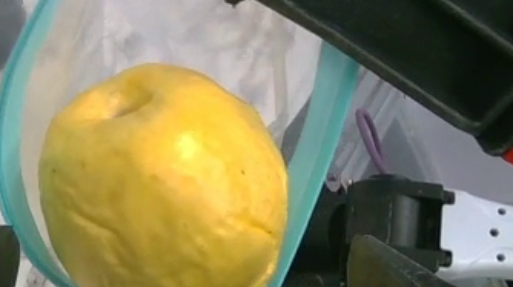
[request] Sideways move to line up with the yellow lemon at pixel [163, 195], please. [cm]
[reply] Looks like 0.3 centimeters to the left.
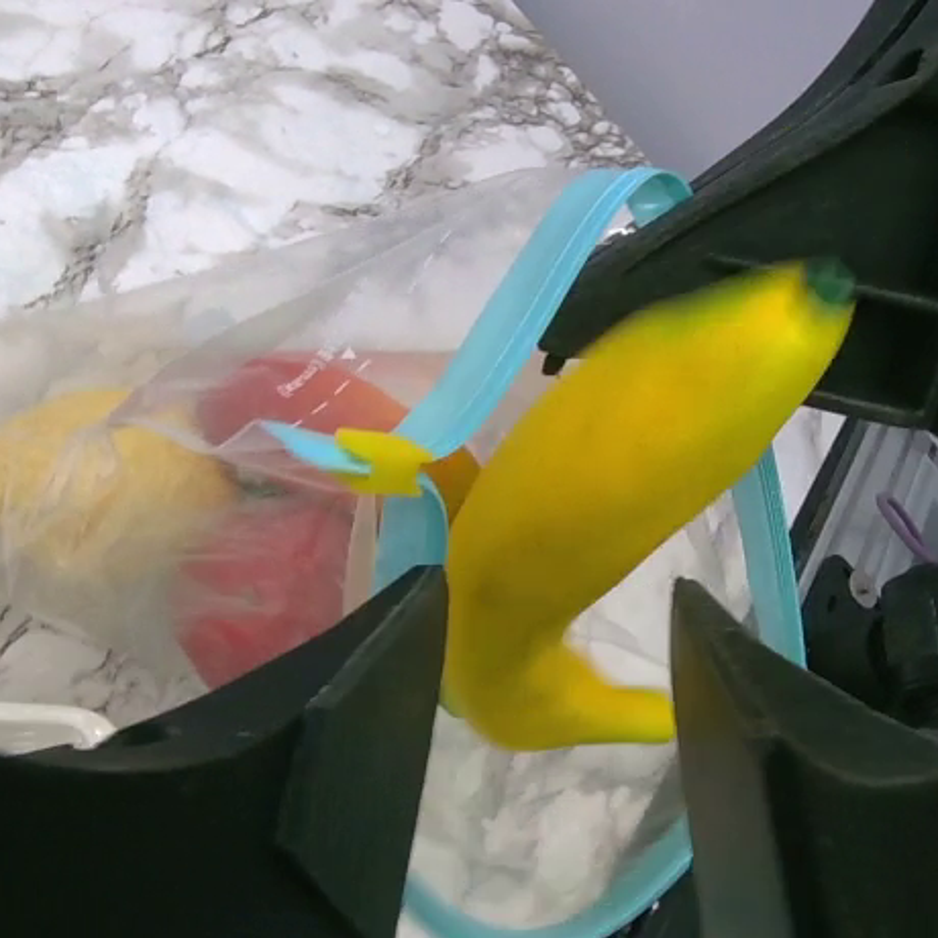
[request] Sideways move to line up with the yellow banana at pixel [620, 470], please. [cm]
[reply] Looks like 1.3 centimeters to the right.
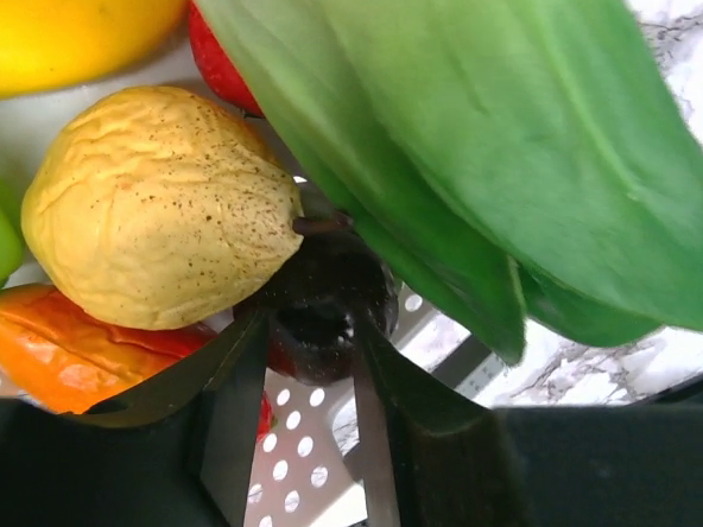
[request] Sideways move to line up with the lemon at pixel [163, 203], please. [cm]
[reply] Looks like 3.3 centimeters to the left.
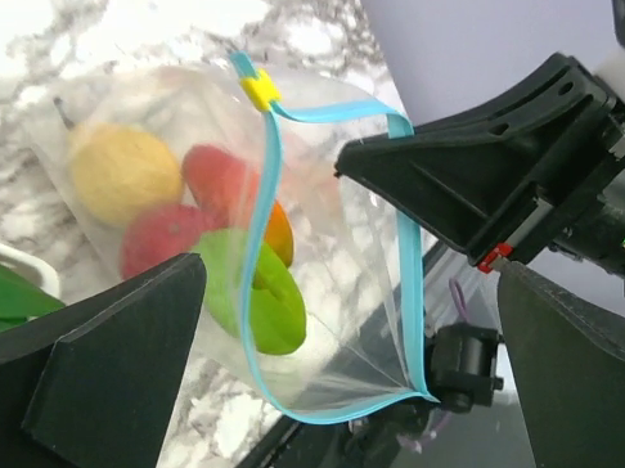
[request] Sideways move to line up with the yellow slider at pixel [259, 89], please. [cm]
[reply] Looks like 3.5 centimeters to the left.
